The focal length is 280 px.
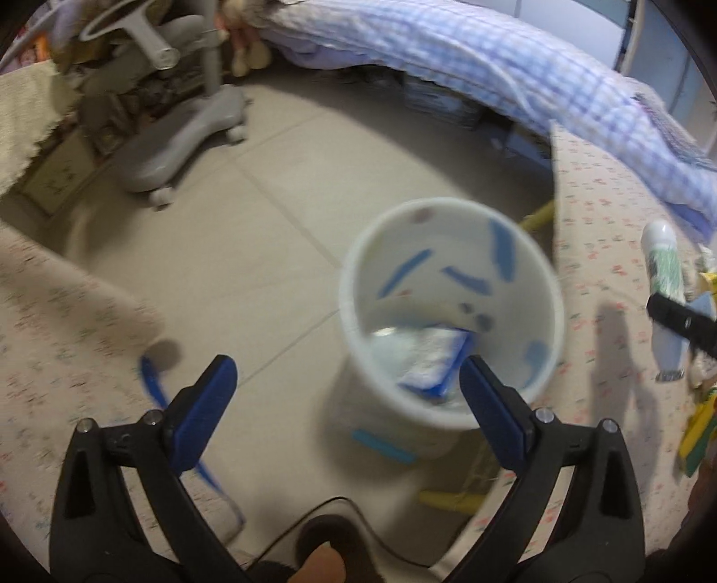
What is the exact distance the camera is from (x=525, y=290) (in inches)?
8.60

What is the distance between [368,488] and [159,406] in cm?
39.2

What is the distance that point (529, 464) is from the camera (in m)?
0.05

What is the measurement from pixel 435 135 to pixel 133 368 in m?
0.99

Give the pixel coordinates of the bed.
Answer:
(598, 116)

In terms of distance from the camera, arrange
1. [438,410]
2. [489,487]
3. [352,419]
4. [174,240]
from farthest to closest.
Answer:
[174,240], [489,487], [352,419], [438,410]

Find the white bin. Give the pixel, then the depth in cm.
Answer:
(448, 314), 35.5 cm

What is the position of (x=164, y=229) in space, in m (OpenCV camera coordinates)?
(-0.501, -0.143, 0.624)

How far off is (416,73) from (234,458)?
0.94m

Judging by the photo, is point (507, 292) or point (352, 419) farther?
point (352, 419)

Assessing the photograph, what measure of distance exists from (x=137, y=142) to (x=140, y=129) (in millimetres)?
345

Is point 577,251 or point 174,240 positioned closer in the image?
point 577,251

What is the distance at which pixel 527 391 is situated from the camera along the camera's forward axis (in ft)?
0.50

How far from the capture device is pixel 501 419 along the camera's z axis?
0.231ft

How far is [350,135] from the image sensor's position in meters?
0.76

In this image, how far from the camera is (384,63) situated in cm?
59.0

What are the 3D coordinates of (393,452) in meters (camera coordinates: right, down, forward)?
(0.055, 0.205, 0.285)

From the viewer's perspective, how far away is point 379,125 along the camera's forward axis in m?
0.78

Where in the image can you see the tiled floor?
[269,189]

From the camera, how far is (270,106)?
88.8cm
